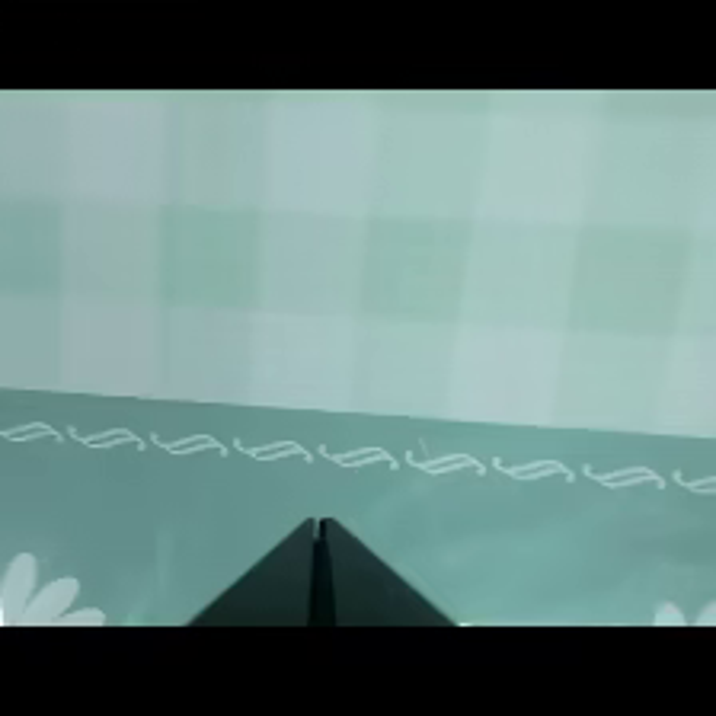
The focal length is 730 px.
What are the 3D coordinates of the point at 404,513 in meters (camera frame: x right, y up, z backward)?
(0.040, -0.050, -0.314)

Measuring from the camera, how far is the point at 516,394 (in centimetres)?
29.4

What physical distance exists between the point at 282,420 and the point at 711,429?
0.170m

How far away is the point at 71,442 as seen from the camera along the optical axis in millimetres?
320

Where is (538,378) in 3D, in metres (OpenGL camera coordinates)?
(0.091, 0.008, -0.292)

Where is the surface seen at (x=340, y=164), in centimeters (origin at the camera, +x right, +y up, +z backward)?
(1.1, 8.9, -28.1)

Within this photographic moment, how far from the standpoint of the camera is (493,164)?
0.276m

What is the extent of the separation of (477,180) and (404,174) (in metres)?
0.028

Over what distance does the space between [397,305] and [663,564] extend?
15.6 cm

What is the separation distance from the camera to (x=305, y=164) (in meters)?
0.282

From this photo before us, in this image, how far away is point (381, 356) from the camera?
0.297 m

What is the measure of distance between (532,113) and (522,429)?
0.121 meters

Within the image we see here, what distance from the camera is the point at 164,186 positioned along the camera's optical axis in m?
0.288

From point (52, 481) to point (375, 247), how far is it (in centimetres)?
17.4

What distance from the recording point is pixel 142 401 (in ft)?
1.024

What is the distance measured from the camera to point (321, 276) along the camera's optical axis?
0.291 m

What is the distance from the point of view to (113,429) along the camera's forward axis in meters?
0.317

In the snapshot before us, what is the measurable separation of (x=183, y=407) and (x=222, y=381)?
0.067 feet
